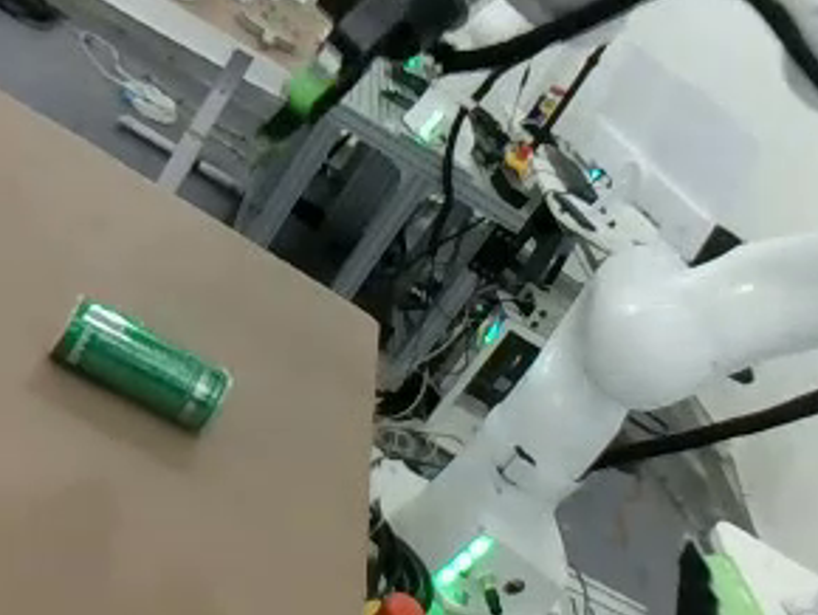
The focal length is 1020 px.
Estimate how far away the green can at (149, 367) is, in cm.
75.3
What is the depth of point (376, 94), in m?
2.482
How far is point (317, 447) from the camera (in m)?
0.859
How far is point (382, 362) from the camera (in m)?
2.863
